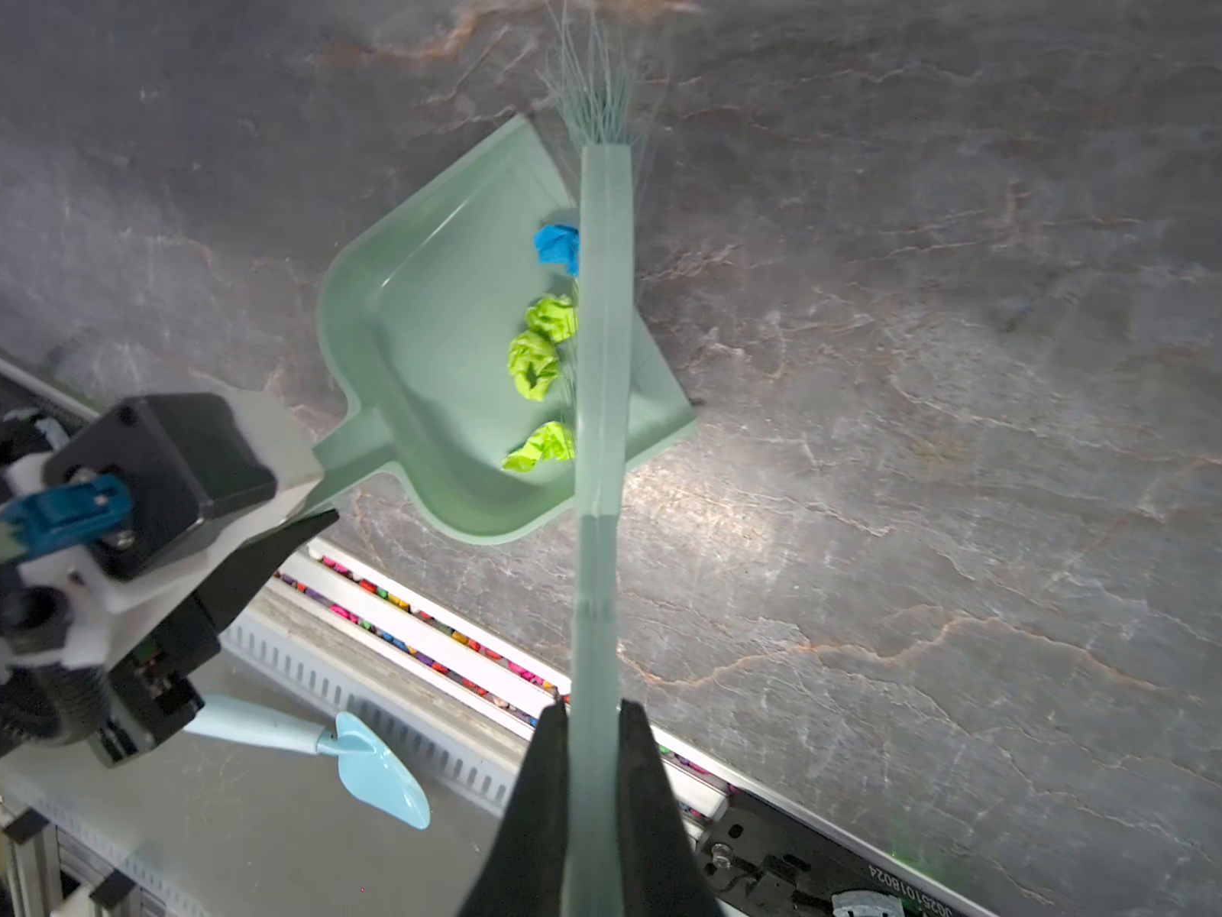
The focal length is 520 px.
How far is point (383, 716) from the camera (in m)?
0.359
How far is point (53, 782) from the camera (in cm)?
53.1
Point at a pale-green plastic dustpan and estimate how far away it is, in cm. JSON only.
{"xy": [428, 291], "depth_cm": 25.1}
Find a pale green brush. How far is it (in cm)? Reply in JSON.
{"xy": [591, 84], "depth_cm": 21.0}
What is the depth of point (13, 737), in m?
0.135
